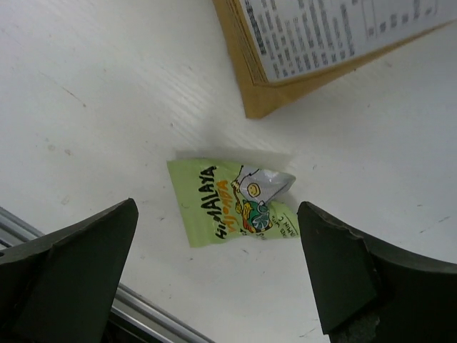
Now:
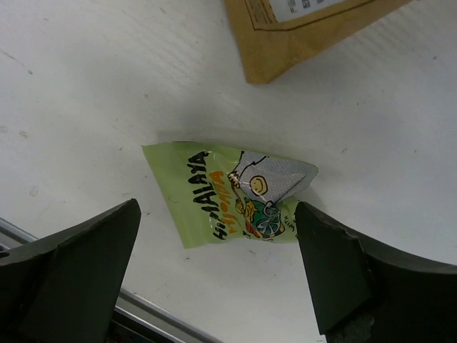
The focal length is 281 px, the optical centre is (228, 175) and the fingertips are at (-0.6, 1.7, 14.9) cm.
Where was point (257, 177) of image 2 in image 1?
[253, 184]
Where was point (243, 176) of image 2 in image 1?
[242, 184]
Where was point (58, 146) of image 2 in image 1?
[94, 162]
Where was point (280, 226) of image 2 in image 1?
[269, 223]
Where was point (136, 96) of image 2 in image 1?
[164, 125]
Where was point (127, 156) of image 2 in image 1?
[150, 171]
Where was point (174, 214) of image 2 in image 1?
[185, 217]
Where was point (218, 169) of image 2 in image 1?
[223, 179]
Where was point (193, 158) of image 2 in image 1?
[204, 171]
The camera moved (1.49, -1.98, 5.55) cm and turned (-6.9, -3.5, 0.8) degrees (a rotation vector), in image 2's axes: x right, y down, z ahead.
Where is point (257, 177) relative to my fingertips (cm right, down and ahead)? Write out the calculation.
In image 1: (253, 184)
Lens distortion: small, but the point shifts too little to triangulate reliably
Estimated depth ~ 15.1 cm
Right of the camera = (x - centre x) * depth / focal length = (257 - 228) * 15.1 / 281 = 1.6 cm
Down from the camera = (y - centre y) * depth / focal length = (177 - 175) * 15.1 / 281 = 0.1 cm
From the fingertips = (right, down, depth) - fingertips = (1.6, 0.1, 15.1) - (-0.6, 1.7, 14.9) = (2.2, -1.6, 0.2) cm
Between the fingers? maybe
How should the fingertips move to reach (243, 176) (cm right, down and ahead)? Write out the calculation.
In image 1: (242, 184)
Lens distortion: small
Corrected for the turn = (242, 184) rotated by (6.9, 3.5, -0.8) degrees = (259, 150)
Shift in y = 150 - 176 = -26 px
Pixels from centre = 150 - 175 = -25 px
Depth = (focal length * move down - pixels from centre * move ahead) / shift = (281 * (-1.98) - (-25) * 5.55) / (-26) = (-556.38 - (-138.75)) / (-26) = -417.63 / (-26) = 16.1 cm
Right of the camera = (x - centre x) * depth / focal length = (243 - 228) * 16.1 / 281 = 0.9 cm
Down from the camera = (y - centre y) * depth / focal length = (176 - 175) * 16.1 / 281 = 0.1 cm
From the fingertips = (right, down, depth) - fingertips = (0.9, 0.1, 16.1) - (-0.6, 1.7, 14.9) = (1.5, -1.6, 1.2) cm
Between the fingers? no
